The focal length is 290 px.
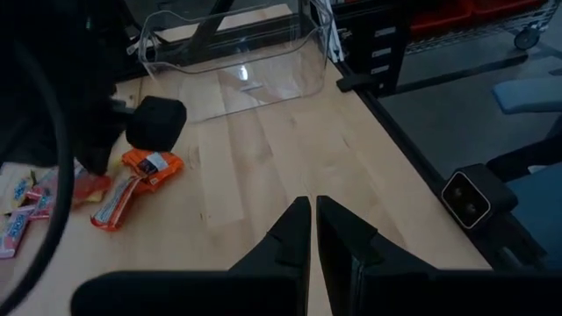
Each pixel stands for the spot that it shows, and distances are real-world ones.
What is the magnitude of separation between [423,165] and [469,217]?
85mm

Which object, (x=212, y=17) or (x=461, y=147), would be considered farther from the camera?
(x=461, y=147)

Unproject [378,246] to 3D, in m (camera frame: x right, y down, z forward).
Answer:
(0.022, 0.020, 0.066)

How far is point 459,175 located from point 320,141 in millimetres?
164

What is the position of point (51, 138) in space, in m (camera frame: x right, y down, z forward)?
(-0.151, -0.015, 0.184)

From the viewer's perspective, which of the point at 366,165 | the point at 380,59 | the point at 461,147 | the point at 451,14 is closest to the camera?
the point at 366,165

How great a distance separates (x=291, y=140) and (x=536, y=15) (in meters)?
2.313

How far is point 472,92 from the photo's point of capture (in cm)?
163.7

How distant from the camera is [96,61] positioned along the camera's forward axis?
0.542 feet

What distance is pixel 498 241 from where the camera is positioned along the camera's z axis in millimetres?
246

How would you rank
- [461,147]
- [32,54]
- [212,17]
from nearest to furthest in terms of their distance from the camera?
[32,54] → [212,17] → [461,147]

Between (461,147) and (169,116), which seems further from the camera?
(461,147)

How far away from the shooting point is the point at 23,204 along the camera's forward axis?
0.345 meters

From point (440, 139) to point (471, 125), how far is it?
208 millimetres

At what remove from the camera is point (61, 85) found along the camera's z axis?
0.158m

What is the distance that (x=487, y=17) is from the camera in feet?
5.508

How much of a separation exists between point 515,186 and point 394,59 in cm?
35.4

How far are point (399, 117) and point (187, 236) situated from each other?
1.486 metres

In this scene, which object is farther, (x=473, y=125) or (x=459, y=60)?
(x=459, y=60)

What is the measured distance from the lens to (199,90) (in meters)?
0.451

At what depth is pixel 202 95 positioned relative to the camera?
46.1 cm

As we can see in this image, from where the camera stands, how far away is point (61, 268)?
29.0 cm

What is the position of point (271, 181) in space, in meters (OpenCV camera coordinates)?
(-0.013, 0.024, 0.336)
